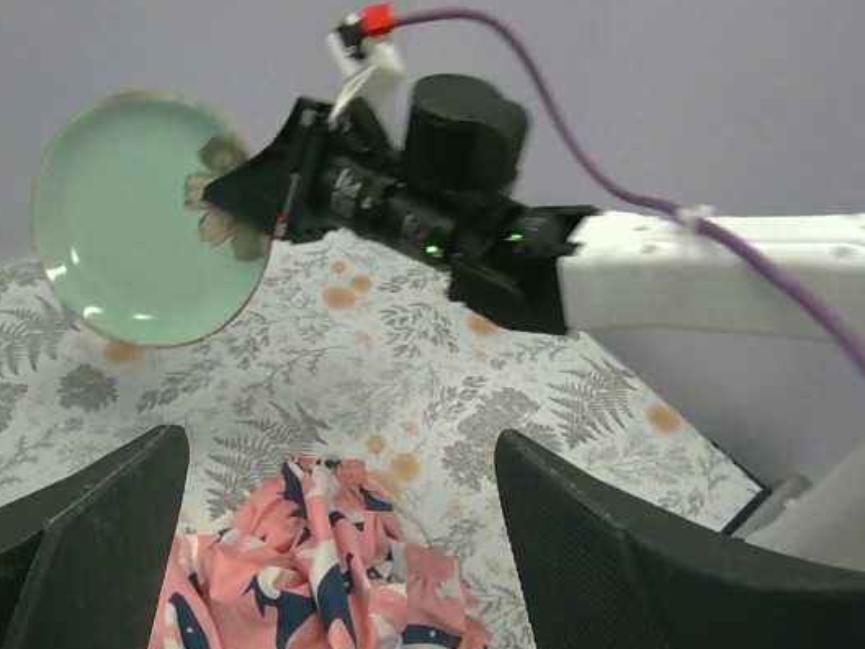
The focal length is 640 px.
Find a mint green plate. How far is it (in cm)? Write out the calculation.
Pixel: (149, 262)
Edges: (117, 95), (176, 343)
Span in the image = √((176 - 117)² + (343 - 95)²) = 255 px
Real span ≈ 19.7 cm
Depth = focal length × real span / span in the image = 640 × 19.7 / 255 = 49.4 cm
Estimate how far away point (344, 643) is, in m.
0.43
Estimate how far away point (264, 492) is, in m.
0.58
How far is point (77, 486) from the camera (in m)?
0.10
